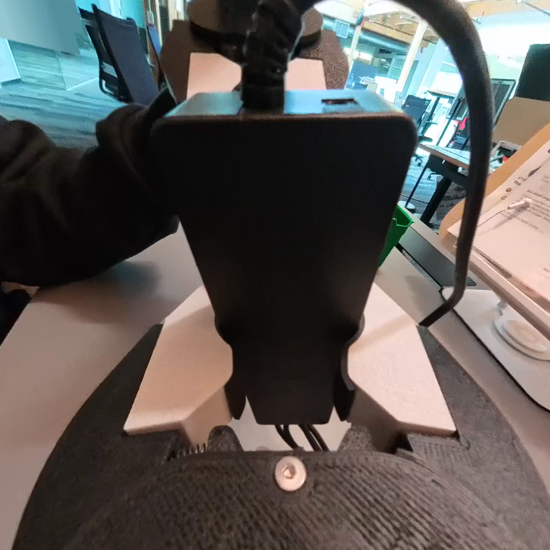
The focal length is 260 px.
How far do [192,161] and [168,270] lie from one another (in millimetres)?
355

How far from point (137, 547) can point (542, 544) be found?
0.066 m

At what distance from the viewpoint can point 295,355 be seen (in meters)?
0.092

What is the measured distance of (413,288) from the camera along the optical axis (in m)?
0.451

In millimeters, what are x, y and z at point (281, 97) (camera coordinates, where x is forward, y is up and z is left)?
(51, 32, -1)

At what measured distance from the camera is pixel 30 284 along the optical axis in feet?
1.001

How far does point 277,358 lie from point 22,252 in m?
0.312

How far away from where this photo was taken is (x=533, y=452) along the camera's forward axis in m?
0.248

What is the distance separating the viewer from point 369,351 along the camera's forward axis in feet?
0.254

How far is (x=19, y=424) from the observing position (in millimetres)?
210

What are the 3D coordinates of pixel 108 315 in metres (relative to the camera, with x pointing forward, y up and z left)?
(0.303, -0.047, 0.183)

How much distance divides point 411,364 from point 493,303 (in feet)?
1.701

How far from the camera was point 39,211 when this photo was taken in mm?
259

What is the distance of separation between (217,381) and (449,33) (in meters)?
0.087

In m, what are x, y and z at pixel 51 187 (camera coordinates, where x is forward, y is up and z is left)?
(0.251, 0.076, 0.195)

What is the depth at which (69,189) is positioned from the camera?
24.9 centimetres

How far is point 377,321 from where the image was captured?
0.089 m

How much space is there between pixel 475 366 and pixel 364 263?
379mm
